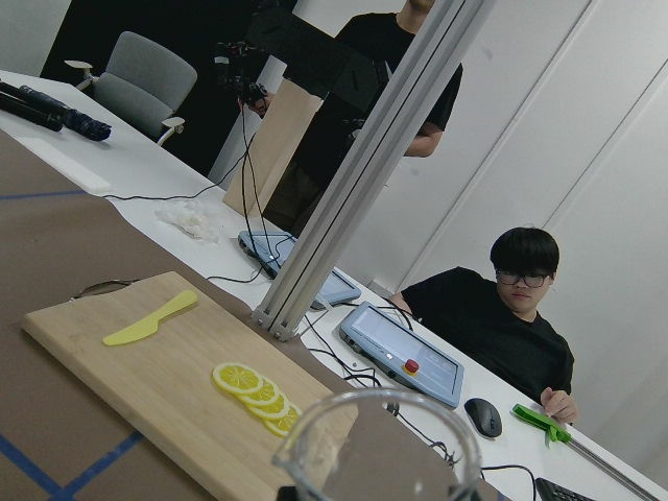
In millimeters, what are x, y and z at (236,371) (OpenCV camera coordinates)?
(-117, 145, 572)

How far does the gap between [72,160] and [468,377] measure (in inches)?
43.10

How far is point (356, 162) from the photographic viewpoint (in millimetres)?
634

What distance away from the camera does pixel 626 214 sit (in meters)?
2.285

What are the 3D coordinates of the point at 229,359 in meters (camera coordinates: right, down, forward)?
(-0.130, 0.136, 0.592)

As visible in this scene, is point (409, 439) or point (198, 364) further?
point (409, 439)

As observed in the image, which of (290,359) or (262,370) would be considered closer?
(262,370)

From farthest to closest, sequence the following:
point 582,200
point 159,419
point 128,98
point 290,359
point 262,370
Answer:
point 128,98 > point 582,200 > point 290,359 > point 262,370 > point 159,419

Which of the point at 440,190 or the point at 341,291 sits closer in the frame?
the point at 341,291

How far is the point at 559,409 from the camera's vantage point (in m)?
1.229

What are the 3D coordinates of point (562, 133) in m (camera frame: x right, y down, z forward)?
(1.079, -0.552, 2.296)

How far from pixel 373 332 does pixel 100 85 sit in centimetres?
218.1

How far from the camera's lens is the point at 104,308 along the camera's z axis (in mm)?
554

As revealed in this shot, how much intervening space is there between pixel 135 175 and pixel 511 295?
1147mm

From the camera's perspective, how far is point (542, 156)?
7.667 feet

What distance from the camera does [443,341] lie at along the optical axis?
1.359 m

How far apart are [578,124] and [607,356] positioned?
3.799 ft

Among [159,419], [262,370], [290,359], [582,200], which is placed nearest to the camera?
[159,419]

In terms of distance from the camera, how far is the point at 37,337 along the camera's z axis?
0.481m

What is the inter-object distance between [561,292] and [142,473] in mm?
2398

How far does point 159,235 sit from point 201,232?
108 mm

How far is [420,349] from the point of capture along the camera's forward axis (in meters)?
1.155

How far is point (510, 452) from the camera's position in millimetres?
1017
